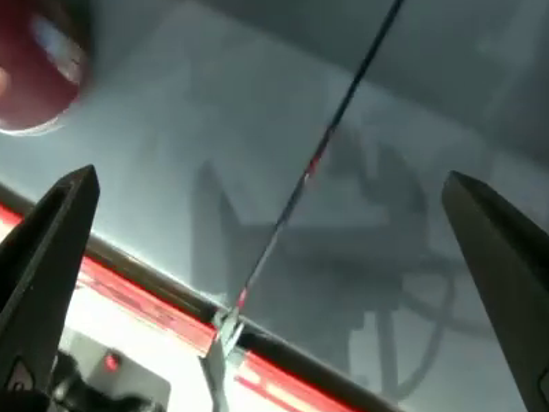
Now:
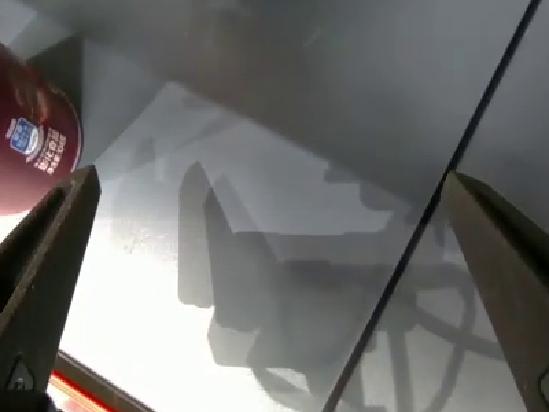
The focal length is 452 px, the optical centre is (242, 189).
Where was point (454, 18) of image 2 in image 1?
out of view
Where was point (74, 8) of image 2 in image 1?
out of view
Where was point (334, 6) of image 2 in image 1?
out of view
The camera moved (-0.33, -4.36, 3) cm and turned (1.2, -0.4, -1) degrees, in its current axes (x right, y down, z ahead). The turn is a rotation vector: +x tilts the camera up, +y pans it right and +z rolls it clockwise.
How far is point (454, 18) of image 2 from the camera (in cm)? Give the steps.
Same point in image 1: out of view, so can't triangulate
Depth by eye ≈ 22.3 cm
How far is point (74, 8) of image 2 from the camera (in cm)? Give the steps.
Same point in image 1: out of view, so can't triangulate
Depth by eye ≈ 23.2 cm
